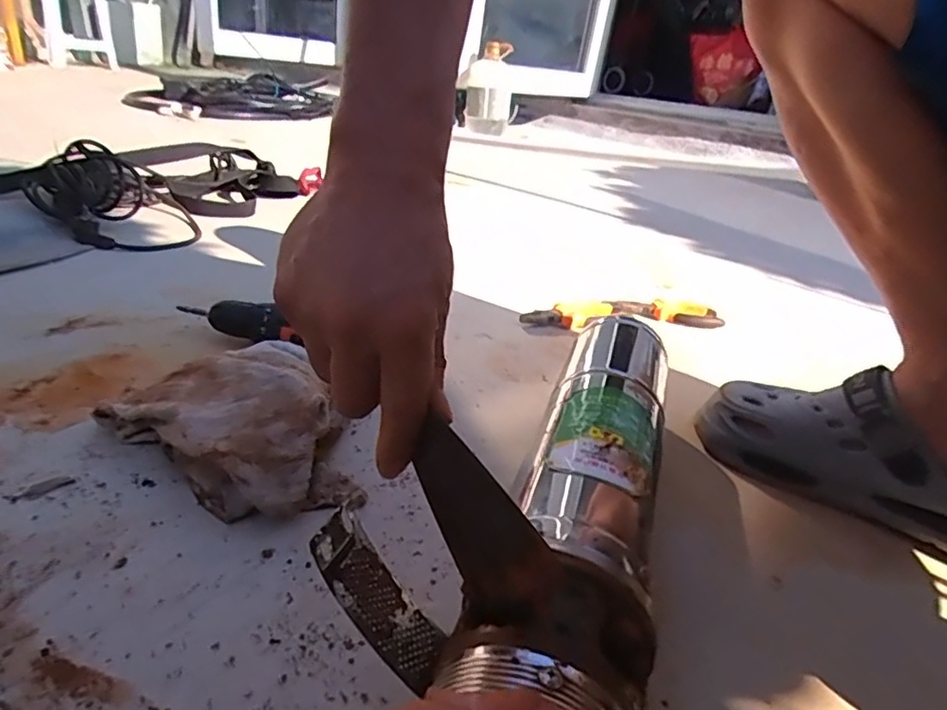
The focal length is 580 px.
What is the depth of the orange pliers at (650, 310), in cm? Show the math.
Edges: (518, 317), (717, 312)
Real size parallel to the image plane ≈ 26.8 cm
Apparent size = √((717 − 518)² + (317 − 312)²) = 199 px
Distance = focal length × real size / apparent size = 580 × 26.8 / 199 = 78.1 cm
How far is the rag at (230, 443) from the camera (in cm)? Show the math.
Edges: (119, 438), (325, 384)
Real size parallel to the image plane ≈ 17.0 cm
Apparent size = √((325 − 119)² + (438 − 384)²) = 213 px
Distance = focal length × real size / apparent size = 580 × 17.0 / 213 = 46.3 cm
